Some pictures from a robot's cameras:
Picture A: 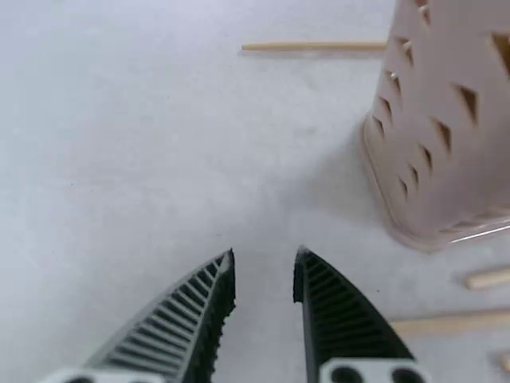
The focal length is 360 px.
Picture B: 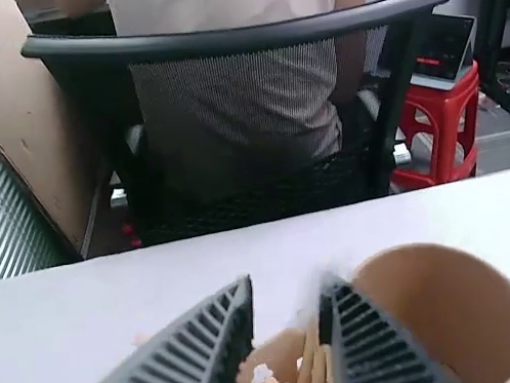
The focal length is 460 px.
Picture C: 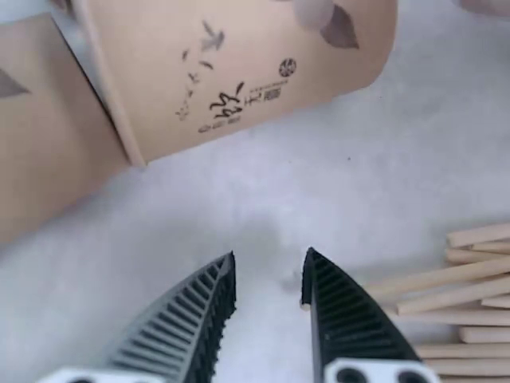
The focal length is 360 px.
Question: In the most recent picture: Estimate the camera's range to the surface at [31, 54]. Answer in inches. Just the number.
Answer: 3.4

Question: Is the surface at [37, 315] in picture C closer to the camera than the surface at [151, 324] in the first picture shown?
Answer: No

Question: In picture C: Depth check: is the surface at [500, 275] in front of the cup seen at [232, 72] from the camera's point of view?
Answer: No

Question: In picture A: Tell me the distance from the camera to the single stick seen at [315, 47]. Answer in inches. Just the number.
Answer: 8.1

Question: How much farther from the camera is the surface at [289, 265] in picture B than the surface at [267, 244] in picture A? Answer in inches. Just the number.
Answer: 10.9

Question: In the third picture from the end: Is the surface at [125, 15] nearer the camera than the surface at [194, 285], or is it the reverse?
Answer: surface at [194, 285]

